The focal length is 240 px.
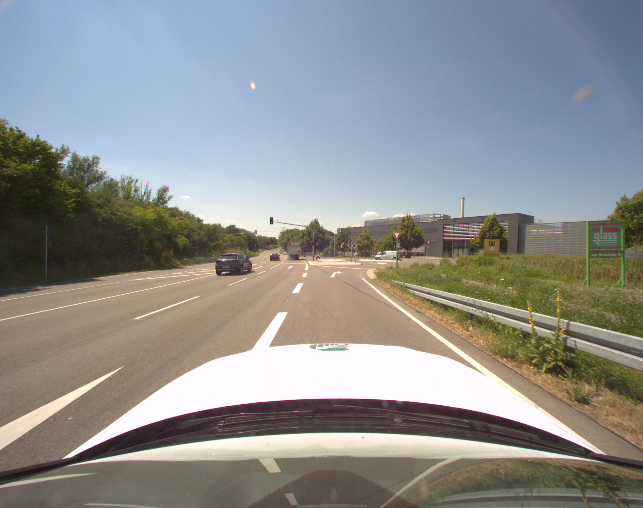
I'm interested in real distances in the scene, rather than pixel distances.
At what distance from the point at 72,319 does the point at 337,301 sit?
6.63 meters

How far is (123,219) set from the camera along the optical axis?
23.0m

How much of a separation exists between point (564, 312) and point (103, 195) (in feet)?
108

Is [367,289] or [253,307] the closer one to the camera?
[253,307]

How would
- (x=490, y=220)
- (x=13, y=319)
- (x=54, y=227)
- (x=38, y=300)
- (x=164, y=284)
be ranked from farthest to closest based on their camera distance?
(x=490, y=220), (x=54, y=227), (x=164, y=284), (x=38, y=300), (x=13, y=319)

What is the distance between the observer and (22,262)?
15.3 metres

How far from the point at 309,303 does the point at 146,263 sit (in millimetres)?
26341

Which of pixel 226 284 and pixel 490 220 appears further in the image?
pixel 490 220

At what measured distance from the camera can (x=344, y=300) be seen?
7.62 m

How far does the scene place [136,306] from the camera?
708cm

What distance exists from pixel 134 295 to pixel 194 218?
58.6 metres

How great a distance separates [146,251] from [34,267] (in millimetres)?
12286

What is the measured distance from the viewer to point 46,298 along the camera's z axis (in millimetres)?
8688

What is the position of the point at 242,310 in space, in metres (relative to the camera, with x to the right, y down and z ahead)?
(-2.24, 1.54, 6.49)

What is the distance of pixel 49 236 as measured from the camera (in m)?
14.9

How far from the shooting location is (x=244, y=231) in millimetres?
57038

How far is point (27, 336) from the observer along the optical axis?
14.9 feet

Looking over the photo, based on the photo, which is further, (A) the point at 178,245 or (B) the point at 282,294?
(A) the point at 178,245

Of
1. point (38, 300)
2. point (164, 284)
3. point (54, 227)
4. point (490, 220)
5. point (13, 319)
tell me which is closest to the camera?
point (13, 319)

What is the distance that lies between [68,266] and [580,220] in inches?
3083

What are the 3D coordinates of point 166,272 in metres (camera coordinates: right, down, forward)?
(-13.58, 1.71, 20.45)

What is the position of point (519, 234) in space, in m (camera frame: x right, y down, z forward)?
(46.23, -4.25, 57.56)

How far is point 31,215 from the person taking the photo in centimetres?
1590
